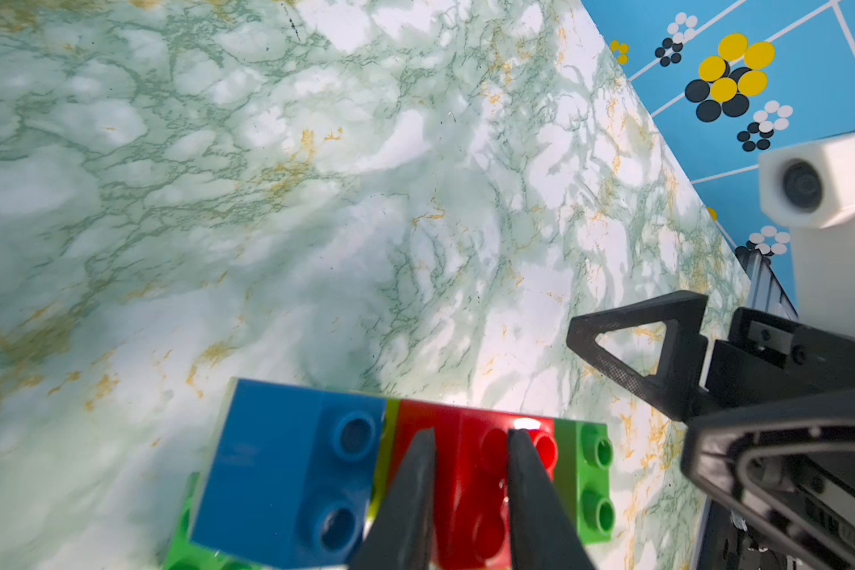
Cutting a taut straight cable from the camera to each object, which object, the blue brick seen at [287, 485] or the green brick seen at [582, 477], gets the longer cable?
The green brick
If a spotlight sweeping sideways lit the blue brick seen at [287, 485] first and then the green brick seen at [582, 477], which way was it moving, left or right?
Right
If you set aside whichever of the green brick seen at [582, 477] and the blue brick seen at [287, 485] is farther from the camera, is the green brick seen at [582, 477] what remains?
No
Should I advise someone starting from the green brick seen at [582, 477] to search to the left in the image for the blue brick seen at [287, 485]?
Yes
